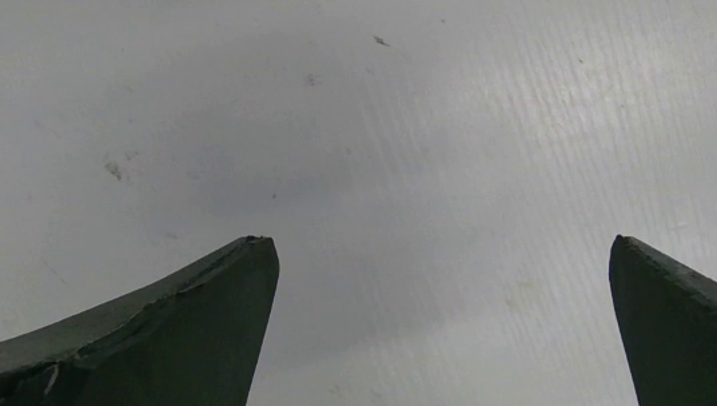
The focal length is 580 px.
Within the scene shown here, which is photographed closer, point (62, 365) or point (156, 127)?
point (62, 365)

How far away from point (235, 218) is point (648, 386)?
20.2 cm

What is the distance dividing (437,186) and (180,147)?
11.7cm

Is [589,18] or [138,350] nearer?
[138,350]

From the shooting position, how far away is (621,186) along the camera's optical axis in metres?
0.249

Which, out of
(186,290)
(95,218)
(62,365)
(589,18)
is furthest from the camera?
(95,218)

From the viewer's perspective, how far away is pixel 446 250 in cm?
26.7

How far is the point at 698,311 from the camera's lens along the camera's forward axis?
3.51 inches

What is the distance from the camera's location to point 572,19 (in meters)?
0.239

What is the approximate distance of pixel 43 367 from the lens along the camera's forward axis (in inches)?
2.88

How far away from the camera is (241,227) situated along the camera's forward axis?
279 millimetres

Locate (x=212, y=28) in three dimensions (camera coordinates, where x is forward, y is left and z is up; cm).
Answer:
(26.3, 6.3, 7.7)

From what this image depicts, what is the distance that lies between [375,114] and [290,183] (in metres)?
0.050

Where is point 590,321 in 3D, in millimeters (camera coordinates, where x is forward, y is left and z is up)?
(263, -110, -56)

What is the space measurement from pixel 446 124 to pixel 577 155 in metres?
0.061

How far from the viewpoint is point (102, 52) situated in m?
0.272

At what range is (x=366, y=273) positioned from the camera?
274 millimetres

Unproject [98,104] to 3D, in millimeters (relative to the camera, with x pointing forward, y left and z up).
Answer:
(277, 115, 44)

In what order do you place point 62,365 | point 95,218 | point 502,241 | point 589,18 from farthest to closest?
point 95,218
point 502,241
point 589,18
point 62,365

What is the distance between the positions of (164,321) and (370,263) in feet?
0.586

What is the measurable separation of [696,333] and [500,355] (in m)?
0.190

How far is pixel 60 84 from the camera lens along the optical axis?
27.8 cm

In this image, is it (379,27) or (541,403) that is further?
(541,403)
